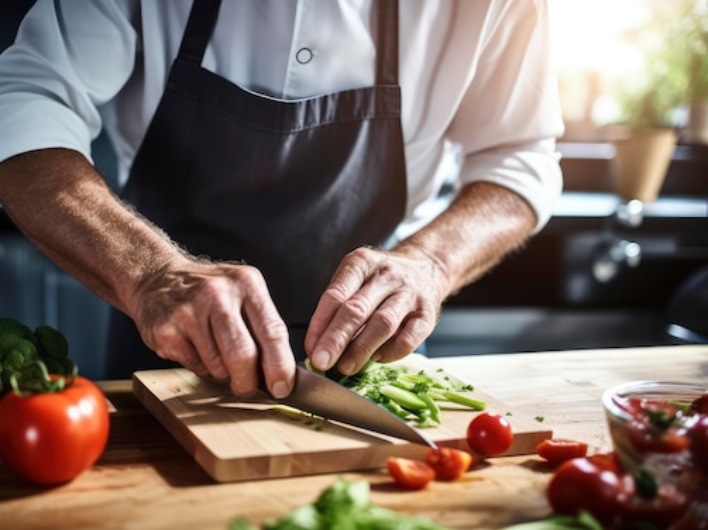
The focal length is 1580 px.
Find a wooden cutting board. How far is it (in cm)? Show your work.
Location: (294, 432)
Opposite edges: (133, 392), (547, 437)
Size in the image = √((547 - 133)² + (437 - 392)²) = 416 px
Physical size ≈ 35.6 cm
Distance = focal length × physical size / size in the image = 1580 × 35.6 / 416 = 135.2 cm
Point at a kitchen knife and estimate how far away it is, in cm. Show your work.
Location: (347, 408)
Opposite edges: (295, 386), (436, 446)
Size in the image = √((436 - 295)² + (446 - 386)²) = 153 px
Physical size ≈ 13.3 cm
Distance = focal length × physical size / size in the image = 1580 × 13.3 / 153 = 137.3 cm
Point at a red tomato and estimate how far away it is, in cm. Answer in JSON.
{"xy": [51, 432], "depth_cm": 123.4}
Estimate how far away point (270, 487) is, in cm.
128.6
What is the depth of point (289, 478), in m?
1.306
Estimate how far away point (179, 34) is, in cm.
164.5
